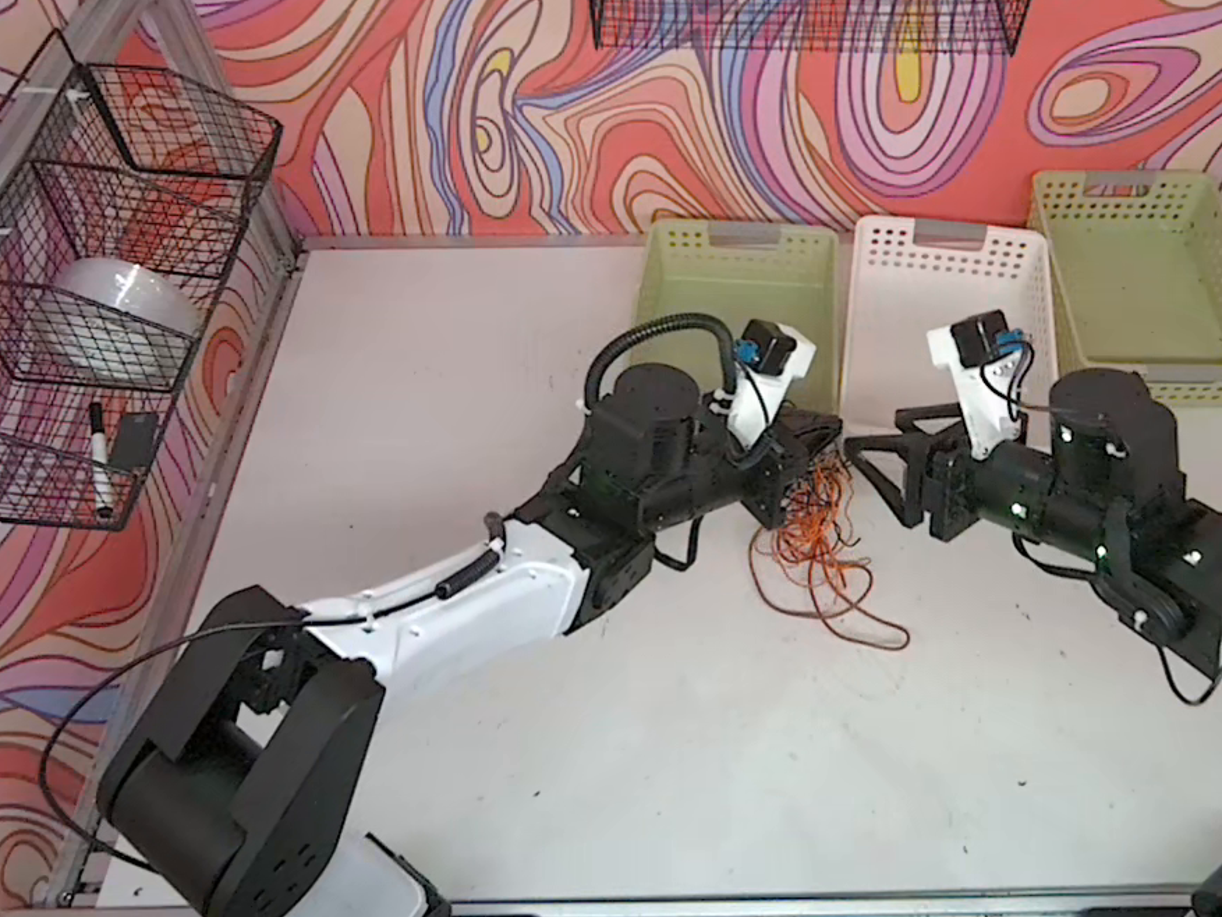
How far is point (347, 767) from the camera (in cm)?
45.5
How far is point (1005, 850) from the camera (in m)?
0.810
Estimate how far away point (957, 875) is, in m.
0.806
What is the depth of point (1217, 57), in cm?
111.6
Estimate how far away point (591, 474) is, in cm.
67.3
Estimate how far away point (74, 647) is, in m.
0.863
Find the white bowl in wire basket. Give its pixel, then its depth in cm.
(126, 287), 74.9 cm
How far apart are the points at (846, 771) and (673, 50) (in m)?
0.734
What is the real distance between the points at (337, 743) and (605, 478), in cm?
25.8
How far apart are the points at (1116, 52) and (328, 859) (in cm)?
103.4
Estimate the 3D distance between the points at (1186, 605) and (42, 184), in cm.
83.9
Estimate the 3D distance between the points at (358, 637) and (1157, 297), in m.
1.007
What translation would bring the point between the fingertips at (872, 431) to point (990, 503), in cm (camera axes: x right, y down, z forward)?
6.4, 3.9, -9.4
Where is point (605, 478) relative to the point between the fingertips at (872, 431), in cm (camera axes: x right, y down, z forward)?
-18.9, 2.2, -10.2
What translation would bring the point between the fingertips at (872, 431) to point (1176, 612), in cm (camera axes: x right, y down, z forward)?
14.0, 8.2, -20.2
